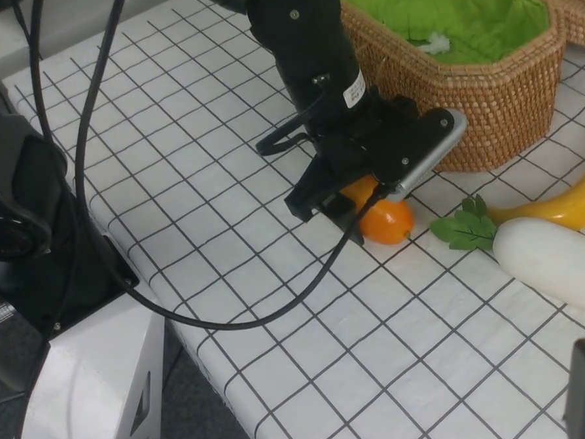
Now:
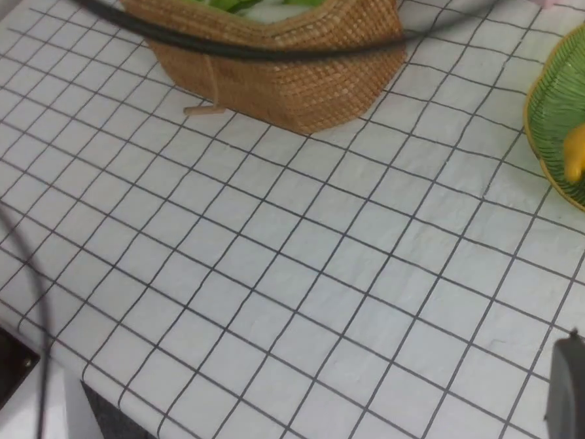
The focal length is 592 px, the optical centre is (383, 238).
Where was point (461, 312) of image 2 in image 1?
[541, 379]
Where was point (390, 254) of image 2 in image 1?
[486, 302]
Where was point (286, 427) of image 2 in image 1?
[346, 423]
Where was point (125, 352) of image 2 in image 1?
[220, 304]
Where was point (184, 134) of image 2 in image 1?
hidden
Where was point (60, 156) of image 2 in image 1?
[211, 118]
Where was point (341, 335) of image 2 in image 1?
[420, 359]
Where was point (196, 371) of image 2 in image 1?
[278, 343]
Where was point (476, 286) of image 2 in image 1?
[562, 359]
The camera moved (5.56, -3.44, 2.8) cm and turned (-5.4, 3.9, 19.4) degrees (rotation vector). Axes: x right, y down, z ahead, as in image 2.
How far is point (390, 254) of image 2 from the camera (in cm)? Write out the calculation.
Match in image 1: (486, 302)
Lens distortion: small
Without the rotation = (486, 302) rotated by (5.4, -3.9, -19.4) degrees = (451, 216)
Disparity in x = 451 - 390 = 61 px
Pixels from centre = 451 - 383 = 68 px
Depth = (focal length × move right - pixels from centre × move ahead) / disparity = (592 × 5.56 - 68 × 2.8) / 61 = (3291.52 - 190.4) / 61 = 3101.12 / 61 = 50.8 cm
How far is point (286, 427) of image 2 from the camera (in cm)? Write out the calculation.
Match in image 1: (346, 423)
Lens distortion: small
Without the rotation = (346, 423) rotated by (5.4, -3.9, -19.4) degrees = (361, 373)
Disparity in x = 361 - 286 = 75 px
Pixels from centre = 361 - 383 = -22 px
Depth = (focal length × move right - pixels from centre × move ahead) / disparity = (592 × 5.56 - (-22) × 2.8) / 75 = (3291.52 - (-61.6)) / 75 = 3353.12 / 75 = 44.7 cm
